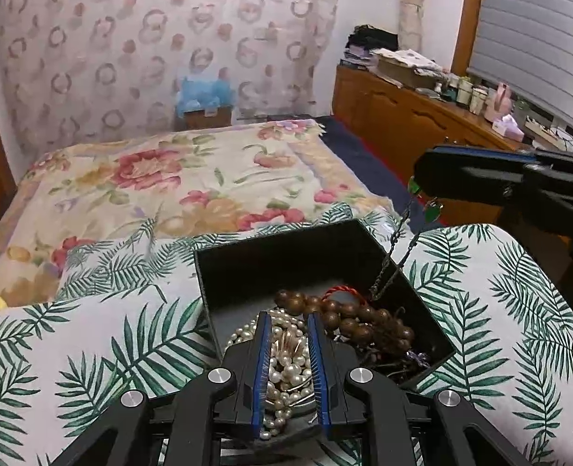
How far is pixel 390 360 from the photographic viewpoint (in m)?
0.16

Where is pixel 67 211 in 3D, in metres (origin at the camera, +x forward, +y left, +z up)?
(0.695, 0.673, 0.077)

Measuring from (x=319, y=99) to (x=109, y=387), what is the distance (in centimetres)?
223.6

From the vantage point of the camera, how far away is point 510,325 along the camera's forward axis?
21.5cm

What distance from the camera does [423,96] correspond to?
132.1 cm

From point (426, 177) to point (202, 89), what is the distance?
1891 millimetres

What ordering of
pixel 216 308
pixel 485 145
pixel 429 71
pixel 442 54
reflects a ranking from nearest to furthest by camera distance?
pixel 216 308, pixel 485 145, pixel 429 71, pixel 442 54

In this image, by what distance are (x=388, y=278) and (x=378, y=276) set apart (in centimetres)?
1.1

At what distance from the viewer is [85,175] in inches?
33.50

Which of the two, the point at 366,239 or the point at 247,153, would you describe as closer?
the point at 366,239

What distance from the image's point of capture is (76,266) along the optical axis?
532 millimetres

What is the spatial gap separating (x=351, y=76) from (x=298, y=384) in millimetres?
2087

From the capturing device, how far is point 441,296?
0.24 m

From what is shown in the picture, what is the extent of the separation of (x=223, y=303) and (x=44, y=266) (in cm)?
63.6

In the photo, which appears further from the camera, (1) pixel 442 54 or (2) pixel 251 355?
(1) pixel 442 54

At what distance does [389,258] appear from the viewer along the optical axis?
0.631ft

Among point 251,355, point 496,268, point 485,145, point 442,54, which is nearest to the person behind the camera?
point 251,355

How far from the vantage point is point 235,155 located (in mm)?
1031

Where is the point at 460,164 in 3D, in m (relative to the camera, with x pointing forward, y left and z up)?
(0.090, -0.064, 0.026)

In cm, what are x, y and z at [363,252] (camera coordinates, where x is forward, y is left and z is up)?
(21.6, -5.9, -1.5)

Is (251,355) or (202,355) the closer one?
(251,355)

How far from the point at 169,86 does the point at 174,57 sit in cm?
20.0

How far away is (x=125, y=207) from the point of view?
74.4 cm
